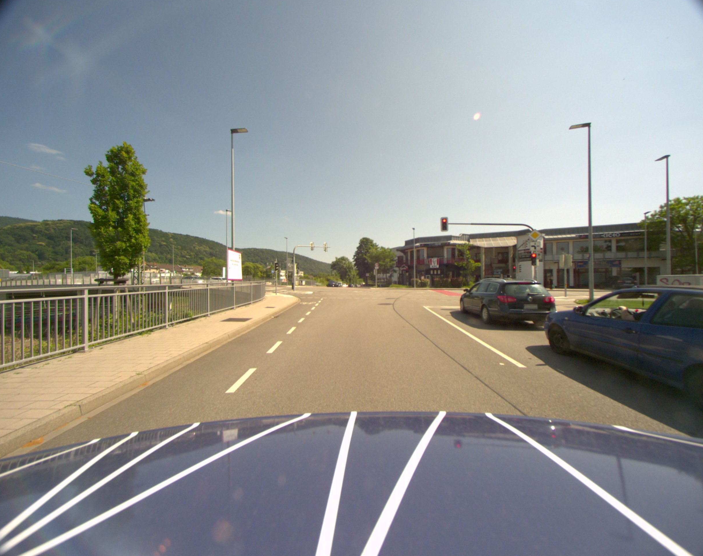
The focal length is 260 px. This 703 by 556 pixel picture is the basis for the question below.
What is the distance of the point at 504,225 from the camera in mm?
18022

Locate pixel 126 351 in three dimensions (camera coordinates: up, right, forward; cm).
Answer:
(-165, -504, 592)

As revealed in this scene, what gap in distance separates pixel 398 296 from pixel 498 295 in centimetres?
1462

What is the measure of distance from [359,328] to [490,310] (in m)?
4.11

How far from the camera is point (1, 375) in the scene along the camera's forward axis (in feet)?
15.5

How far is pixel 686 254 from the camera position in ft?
102

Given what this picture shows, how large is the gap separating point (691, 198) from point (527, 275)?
60.7 feet

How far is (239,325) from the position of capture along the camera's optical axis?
30.5ft

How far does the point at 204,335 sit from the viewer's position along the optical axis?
7541 mm

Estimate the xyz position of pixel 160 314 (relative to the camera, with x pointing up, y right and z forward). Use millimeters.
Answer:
(-1057, -5540, 7686)

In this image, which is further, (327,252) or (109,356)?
(327,252)

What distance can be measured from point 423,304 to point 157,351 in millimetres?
13184

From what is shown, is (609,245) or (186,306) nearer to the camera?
(186,306)

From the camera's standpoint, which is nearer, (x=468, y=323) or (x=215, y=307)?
(x=468, y=323)

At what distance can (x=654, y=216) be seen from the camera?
31.6m

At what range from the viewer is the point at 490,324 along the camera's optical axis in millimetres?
8189

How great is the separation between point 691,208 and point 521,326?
41.9 m

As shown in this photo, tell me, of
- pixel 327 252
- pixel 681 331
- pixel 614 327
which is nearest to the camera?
pixel 681 331

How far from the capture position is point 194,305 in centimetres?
939

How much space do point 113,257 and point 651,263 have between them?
5436cm

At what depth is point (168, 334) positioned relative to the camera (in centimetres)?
774

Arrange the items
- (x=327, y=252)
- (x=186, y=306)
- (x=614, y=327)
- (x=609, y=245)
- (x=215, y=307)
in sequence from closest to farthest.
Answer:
(x=614, y=327), (x=186, y=306), (x=215, y=307), (x=327, y=252), (x=609, y=245)

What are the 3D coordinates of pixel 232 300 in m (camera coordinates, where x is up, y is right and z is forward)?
(-1.05, -5.67, 12.56)
